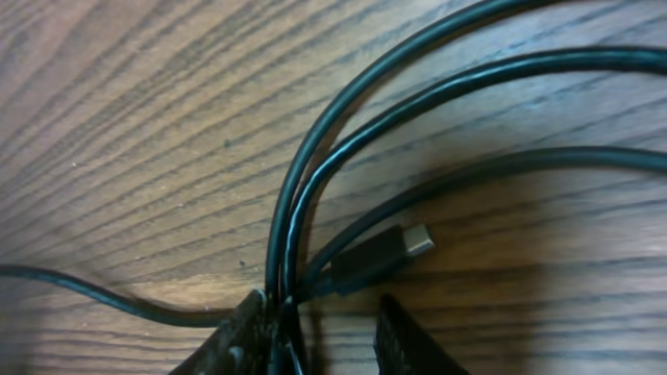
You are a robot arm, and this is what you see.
From the lens, the surface at (643, 236) is about 0.076 meters away.
The distance separating the surface at (36, 248) and the surface at (590, 307) is roughly 0.215 meters.
From the viewpoint of this photo, the surface at (391, 329) is 0.076 meters away.
The distance separating the surface at (393, 359) and the surface at (391, 329) is roughly 0.007 meters.
Of the surface at (283, 285) and the surface at (393, 359), the more remote from the camera is the surface at (283, 285).
From the viewpoint of this photo, the surface at (36, 248) is 0.158 meters away.
The segment joining the surface at (643, 236) and the surface at (322, 79) has a length of 0.088 meters.
In this image, the depth of the surface at (590, 307) is roughly 0.080 meters.
